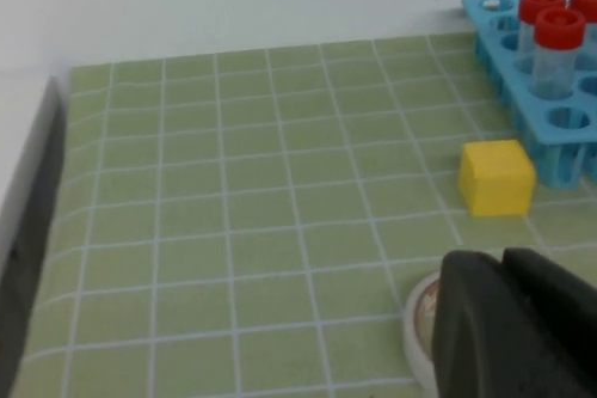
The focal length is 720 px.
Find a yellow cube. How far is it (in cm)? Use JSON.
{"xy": [497, 173], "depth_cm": 47.6}
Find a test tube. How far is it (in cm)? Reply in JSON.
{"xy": [558, 36], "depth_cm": 47.5}
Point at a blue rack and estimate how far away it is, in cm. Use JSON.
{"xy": [558, 129], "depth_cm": 48.4}
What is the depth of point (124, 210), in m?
0.543
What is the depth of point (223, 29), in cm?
70.8
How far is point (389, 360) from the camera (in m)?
0.409
